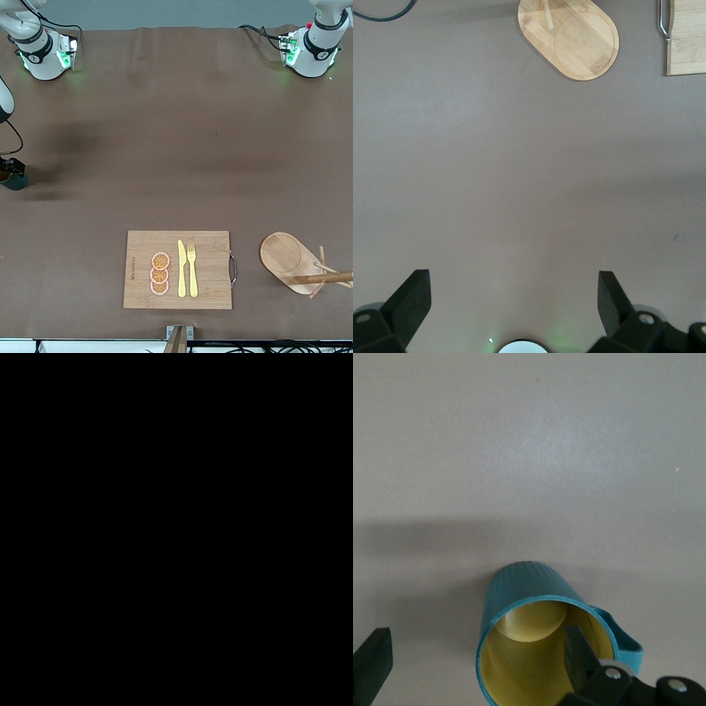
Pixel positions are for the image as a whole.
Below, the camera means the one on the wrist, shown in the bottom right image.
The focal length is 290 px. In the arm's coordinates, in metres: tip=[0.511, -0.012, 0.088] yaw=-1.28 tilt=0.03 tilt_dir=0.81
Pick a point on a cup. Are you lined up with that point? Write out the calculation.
Cup: at (544, 644)
Going straight down, the gripper lands at: (478, 627)
Offset right in the image ≈ 0.050 m
Offset up in the image ≈ -0.047 m
Image right, in the arm's axes = (cos(yaw), sin(yaw)) = (cos(-1.28), sin(-1.28)) = (0.287, -0.958)
Image up, in the arm's axes = (-sin(yaw), cos(yaw)) = (0.958, 0.287)
Move = offset right × image right + offset up × image up = 0.050 × (0.287, -0.958) + (-0.047) × (0.958, 0.287) = (-0.031, -0.061) m
New position = tip + move = (0.511, -0.012) + (-0.031, -0.061) = (0.480, -0.073) m
Distance to move = √((-0.031)² + (-0.061)²) = 0.068 m
Lined up (within 0.02 m)? 0.068 ≥ 0.02, so no
